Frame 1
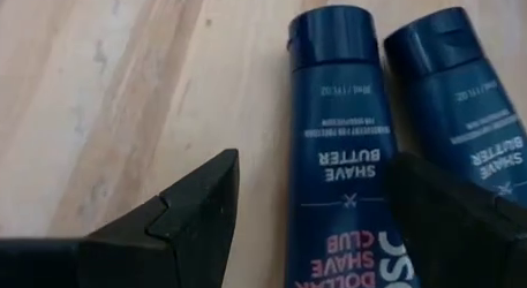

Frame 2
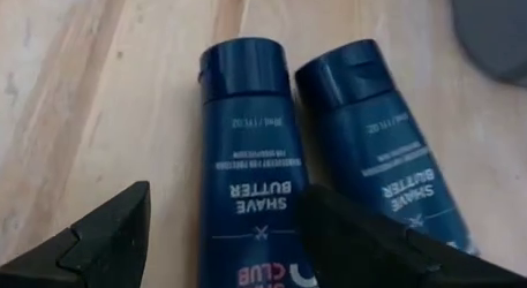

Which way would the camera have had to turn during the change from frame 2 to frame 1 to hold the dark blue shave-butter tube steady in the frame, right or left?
right
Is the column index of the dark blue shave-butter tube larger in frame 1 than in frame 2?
yes
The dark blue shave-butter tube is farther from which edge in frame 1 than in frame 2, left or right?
left
